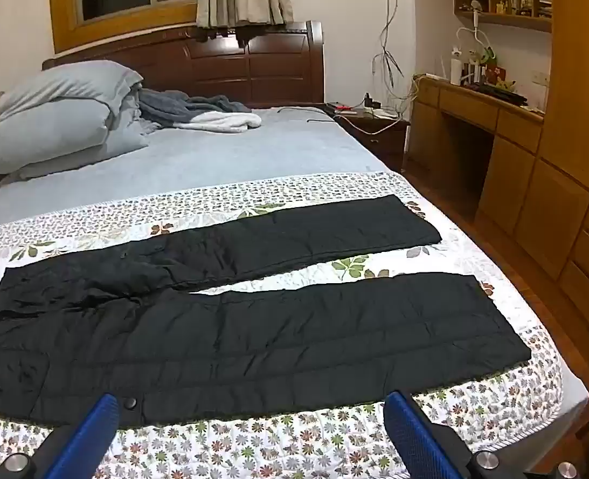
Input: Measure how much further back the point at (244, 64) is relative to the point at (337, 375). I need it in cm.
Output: 149.7 centimeters
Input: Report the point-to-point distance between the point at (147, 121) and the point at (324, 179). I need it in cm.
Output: 107.8 centimeters
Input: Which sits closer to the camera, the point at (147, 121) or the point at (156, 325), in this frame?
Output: the point at (156, 325)
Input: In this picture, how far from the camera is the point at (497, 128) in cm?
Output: 152.4 centimeters
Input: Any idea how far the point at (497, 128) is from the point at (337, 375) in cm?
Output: 178.5 centimeters
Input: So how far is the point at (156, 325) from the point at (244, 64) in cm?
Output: 190.4 centimeters
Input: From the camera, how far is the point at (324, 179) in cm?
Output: 94.3 centimeters
